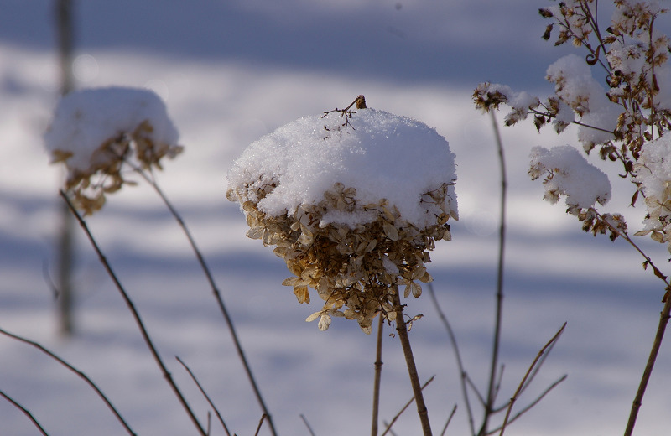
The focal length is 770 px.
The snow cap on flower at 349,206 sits 17.0 inches from the camera.
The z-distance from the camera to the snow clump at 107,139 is 17.5 inches.
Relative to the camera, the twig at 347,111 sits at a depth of 17.8 inches.
